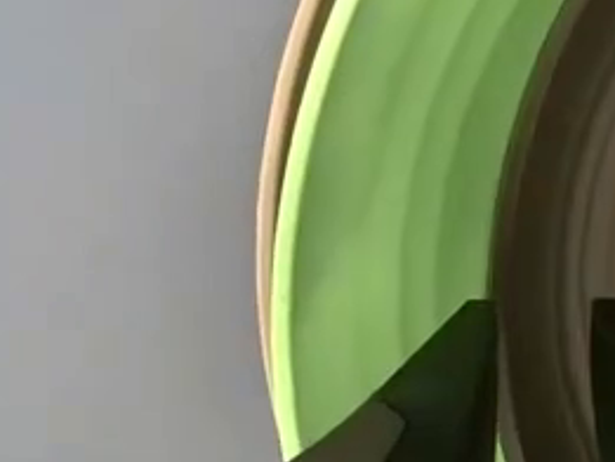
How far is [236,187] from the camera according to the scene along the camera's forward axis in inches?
6.50

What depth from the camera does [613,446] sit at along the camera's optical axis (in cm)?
8.6

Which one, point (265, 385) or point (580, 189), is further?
point (265, 385)

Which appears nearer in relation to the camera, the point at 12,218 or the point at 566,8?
the point at 566,8

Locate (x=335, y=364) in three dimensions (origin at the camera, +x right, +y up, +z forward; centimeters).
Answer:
(0.5, -2.2, 13.0)

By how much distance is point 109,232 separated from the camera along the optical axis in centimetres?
17.0

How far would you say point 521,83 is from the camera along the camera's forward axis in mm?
126

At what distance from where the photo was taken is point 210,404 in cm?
17.4

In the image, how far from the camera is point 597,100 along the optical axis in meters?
0.123

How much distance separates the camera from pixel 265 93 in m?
0.160

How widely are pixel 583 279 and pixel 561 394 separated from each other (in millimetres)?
20

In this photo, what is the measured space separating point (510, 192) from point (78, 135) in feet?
0.298

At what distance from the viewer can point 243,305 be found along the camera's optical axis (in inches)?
6.68

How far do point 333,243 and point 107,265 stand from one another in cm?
6.4

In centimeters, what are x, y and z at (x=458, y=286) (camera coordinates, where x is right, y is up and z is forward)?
(2.7, -1.0, 13.3)

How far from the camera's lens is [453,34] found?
123 millimetres

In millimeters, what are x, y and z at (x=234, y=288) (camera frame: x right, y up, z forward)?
(-15, -12, 169)

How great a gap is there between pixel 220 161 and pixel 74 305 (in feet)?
0.144

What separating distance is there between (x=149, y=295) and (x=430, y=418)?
11.0 cm
